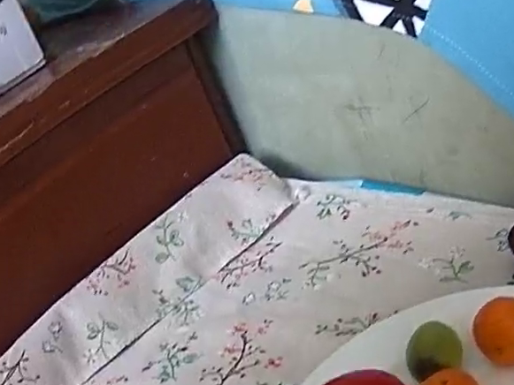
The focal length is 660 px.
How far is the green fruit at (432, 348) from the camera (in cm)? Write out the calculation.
Actual span: about 2.8 cm
Edge pixels: (406, 359), (459, 338)
Span in the image = sqrt((459 - 406)^2 + (359 - 338)^2) = 57 px
Depth = focal length * actual span / span in the image = 660 * 2.8 / 57 = 32.4 cm
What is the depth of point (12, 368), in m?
0.402
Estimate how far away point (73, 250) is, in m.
0.462
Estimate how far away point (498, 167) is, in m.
0.435
